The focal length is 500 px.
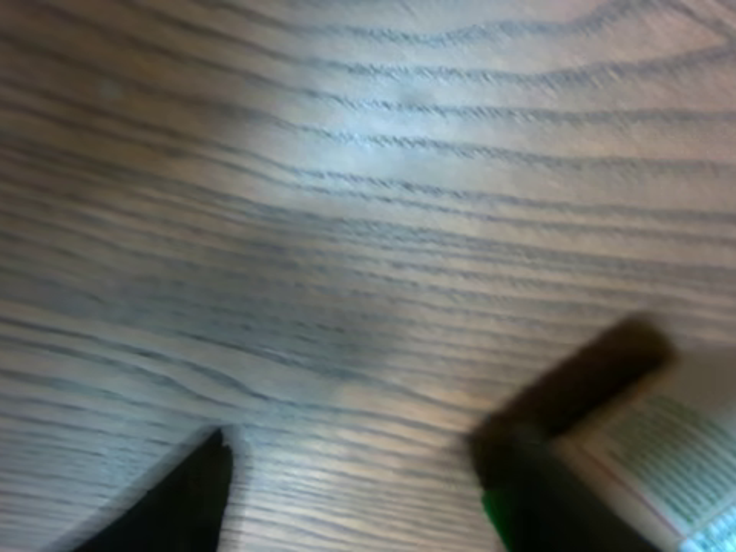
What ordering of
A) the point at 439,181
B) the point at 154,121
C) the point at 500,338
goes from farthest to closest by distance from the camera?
1. the point at 500,338
2. the point at 439,181
3. the point at 154,121

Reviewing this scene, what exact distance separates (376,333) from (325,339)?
1.5 centimetres

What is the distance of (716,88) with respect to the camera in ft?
0.470

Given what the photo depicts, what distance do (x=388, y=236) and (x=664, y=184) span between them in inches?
3.33

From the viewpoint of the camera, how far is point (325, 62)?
0.118 metres

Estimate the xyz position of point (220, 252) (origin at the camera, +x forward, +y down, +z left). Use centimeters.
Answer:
(12.7, -0.6, 3.8)

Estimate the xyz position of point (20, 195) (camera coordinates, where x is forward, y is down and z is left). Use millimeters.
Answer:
(112, -19, 81)

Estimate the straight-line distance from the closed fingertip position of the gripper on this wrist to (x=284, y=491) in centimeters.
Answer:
7.3

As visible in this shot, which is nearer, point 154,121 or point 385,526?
point 154,121

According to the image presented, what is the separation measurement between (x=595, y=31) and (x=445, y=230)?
6.4cm

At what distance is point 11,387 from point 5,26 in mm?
87

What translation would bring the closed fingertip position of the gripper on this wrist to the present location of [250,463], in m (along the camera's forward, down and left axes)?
(-0.017, -0.004, 0.014)

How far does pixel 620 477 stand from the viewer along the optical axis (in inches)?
5.56

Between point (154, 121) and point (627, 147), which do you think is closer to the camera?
point (154, 121)

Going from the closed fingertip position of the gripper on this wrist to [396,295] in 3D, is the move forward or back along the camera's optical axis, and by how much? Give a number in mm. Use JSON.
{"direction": "forward", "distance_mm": 47}

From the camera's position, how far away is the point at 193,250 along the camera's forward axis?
0.411ft

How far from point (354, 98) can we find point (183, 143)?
4.3cm

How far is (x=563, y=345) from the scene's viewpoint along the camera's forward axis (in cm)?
16.1

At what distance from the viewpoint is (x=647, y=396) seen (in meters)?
0.157

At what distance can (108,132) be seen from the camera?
0.112 m

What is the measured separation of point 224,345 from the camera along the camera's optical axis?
135mm

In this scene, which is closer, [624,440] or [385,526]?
[624,440]

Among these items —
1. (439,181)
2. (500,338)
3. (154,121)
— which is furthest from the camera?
(500,338)

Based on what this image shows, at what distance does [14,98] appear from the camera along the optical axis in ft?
0.347

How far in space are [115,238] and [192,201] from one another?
21mm

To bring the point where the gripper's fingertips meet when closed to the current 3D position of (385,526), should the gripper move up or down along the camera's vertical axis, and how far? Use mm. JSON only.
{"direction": "down", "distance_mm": 52}

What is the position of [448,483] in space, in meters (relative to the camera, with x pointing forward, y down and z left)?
(0.169, 0.070, -0.027)
